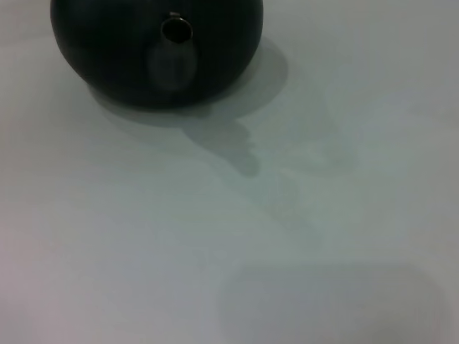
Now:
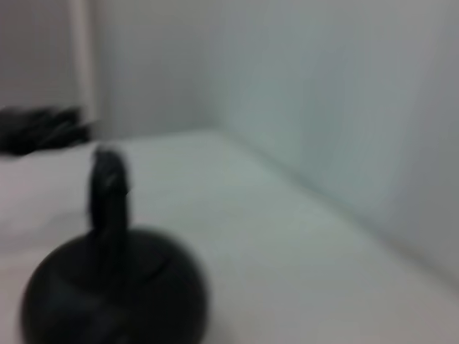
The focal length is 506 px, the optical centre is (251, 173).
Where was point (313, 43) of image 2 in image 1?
out of view
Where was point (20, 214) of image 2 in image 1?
out of view
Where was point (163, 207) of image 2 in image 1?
out of view
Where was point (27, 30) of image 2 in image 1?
out of view
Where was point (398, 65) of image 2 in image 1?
out of view
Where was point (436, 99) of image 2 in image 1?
out of view
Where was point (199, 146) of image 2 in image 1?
out of view
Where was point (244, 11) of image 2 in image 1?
out of view
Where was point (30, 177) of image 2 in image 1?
out of view
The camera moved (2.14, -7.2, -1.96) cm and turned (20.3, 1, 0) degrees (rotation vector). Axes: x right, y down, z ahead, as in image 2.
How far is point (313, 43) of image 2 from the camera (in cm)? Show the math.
Same point in image 1: out of view, so can't triangulate
Depth ≈ 56.9 cm
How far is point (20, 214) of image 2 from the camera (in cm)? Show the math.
Same point in image 1: out of view, so can't triangulate
Depth ≈ 55.6 cm
